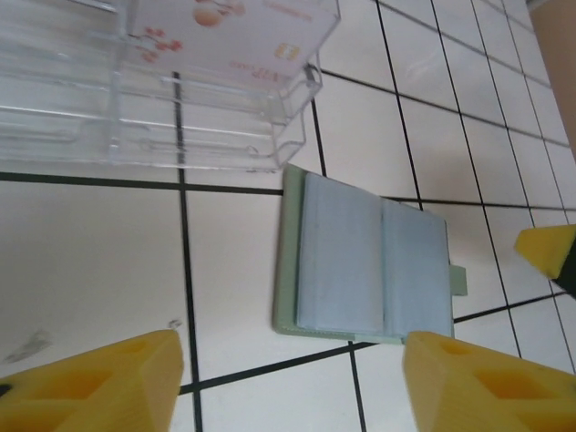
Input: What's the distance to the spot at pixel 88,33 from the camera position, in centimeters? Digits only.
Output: 18.4
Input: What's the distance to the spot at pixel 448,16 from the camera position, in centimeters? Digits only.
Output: 42.1
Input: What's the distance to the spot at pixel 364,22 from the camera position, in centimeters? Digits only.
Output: 32.2
